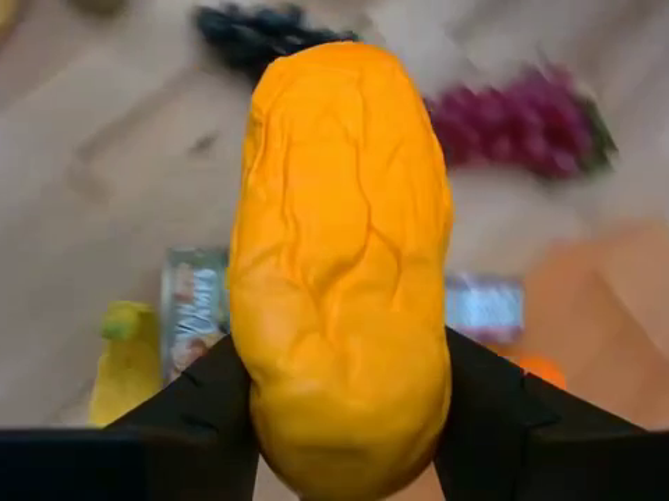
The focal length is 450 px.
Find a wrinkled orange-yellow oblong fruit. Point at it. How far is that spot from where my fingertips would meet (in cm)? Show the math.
Where the fingertips would meet: pixel (342, 333), depth: about 11.0 cm
Wrinkled orange-yellow oblong fruit: pixel (342, 265), depth: about 7.7 cm
Forward = object depth - fingertip depth = 7.7 - 11.0 = -3.3 cm
Right of the fingertips: about -0.3 cm
Down from the fingertips: about -1.7 cm
Total distance = sqrt(forward^2 + right^2 + down^2) = sqrt((-3.3)^2 + (-0.3)^2 + (-1.7)^2) = 3.7 cm
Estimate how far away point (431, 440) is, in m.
0.076
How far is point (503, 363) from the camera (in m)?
0.079
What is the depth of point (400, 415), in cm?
7.2
